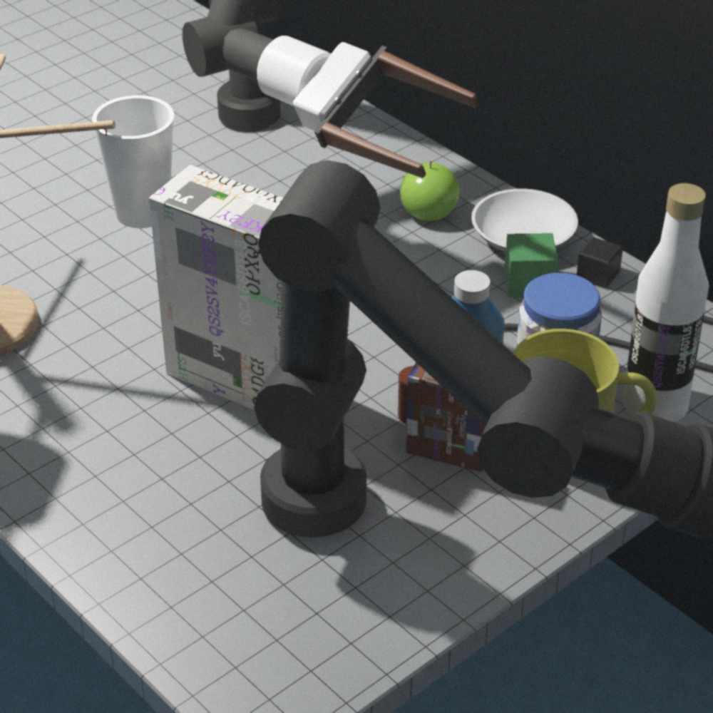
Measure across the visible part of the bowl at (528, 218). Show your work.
Actual span ≈ 10.6 cm
Opposite edges: (473, 222), (575, 215)
Span in the image = √((575 − 473)² + (222 − 215)²) = 102 px
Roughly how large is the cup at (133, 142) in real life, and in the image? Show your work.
Actual span ≈ 11.8 cm
Opposite edges: (133, 96), (133, 227)
Span in the image = 227 − 96 = 131 px
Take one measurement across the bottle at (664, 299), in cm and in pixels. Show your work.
Actual span ≈ 5.8 cm
Opposite edges: (636, 295), (704, 306)
Span in the image = √((704 − 636)² + (306 − 295)²) = 69 px
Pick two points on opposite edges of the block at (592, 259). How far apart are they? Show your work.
Actual span ≈ 4.6 cm
Opposite edges: (578, 255), (620, 269)
Span in the image = √((620 − 578)² + (269 − 255)²) = 44 px
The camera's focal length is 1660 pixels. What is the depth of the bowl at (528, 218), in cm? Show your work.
Distance = focal length × actual span / span in the image = 1660 × 10.6 / 102 = 172.5 cm
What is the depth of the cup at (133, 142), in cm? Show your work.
Distance = focal length × actual span / span in the image = 1660 × 11.8 / 131 = 149.5 cm
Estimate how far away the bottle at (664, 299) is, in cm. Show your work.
Distance = focal length × actual span / span in the image = 1660 × 5.8 / 69 = 139.5 cm
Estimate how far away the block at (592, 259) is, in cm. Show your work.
Distance = focal length × actual span / span in the image = 1660 × 4.6 / 44 = 173.5 cm
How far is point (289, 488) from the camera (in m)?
1.393
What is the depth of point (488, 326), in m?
1.437
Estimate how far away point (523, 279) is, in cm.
163.4
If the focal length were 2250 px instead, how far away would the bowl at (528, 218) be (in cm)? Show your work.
Distance = focal length × actual span / span in the image = 2250 × 10.6 / 102 = 233.8 cm
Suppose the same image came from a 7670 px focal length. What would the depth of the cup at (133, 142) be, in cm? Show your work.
Distance = focal length × actual span / span in the image = 7670 × 11.8 / 131 = 690.9 cm
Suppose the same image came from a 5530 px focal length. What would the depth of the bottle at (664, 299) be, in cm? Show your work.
Distance = focal length × actual span / span in the image = 5530 × 5.8 / 69 = 464.8 cm
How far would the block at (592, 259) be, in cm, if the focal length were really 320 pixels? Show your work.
Distance = focal length × actual span / span in the image = 320 × 4.6 / 44 = 33.5 cm
